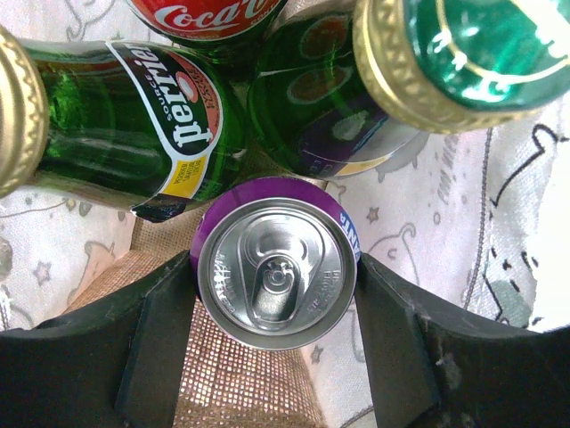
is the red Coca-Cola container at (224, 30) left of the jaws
yep
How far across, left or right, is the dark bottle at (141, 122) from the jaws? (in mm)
left: 33 mm
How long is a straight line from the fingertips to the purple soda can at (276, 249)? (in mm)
37 mm
